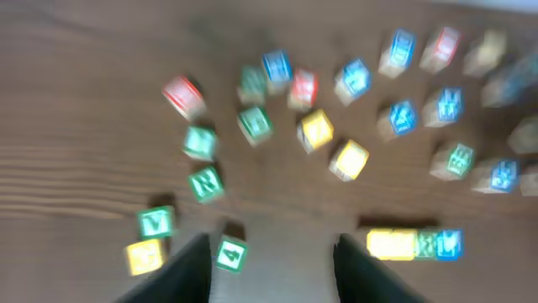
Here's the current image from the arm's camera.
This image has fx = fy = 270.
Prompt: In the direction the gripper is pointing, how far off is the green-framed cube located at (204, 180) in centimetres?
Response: 18.6

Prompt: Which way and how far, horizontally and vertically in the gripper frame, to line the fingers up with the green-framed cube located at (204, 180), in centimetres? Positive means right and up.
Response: -7.2, -8.9

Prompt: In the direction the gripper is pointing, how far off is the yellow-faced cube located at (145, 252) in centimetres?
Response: 13.4

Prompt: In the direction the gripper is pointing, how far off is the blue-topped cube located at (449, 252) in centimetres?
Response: 17.0

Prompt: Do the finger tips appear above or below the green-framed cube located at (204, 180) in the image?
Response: below

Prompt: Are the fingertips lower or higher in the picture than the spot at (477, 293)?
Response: higher

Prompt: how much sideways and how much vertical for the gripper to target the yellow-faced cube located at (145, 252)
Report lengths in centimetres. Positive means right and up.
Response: -12.9, -14.4

